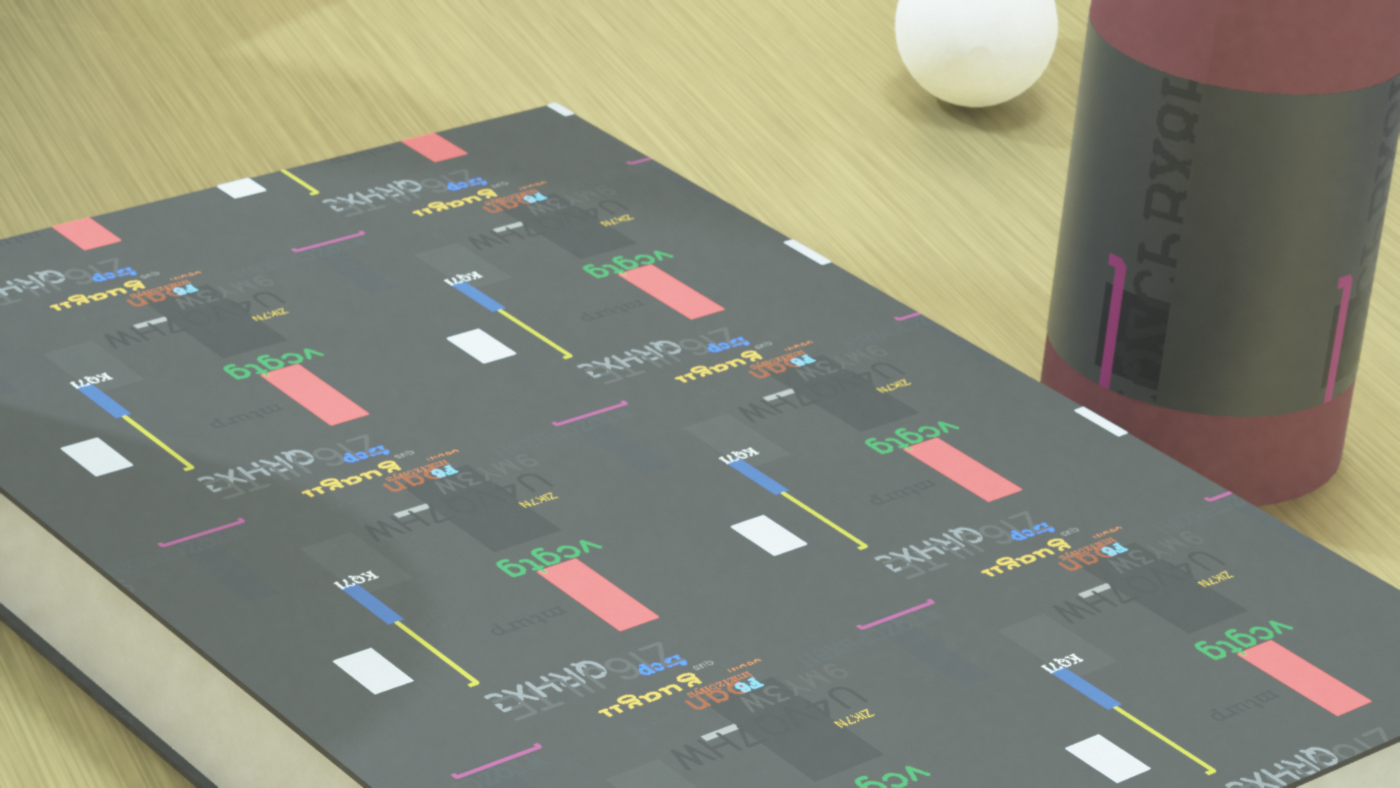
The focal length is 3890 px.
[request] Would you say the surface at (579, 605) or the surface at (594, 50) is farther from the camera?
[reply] the surface at (594, 50)
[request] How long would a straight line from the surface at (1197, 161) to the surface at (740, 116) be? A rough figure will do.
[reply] 151 millimeters
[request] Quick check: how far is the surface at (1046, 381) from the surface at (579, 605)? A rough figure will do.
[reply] 116 millimeters
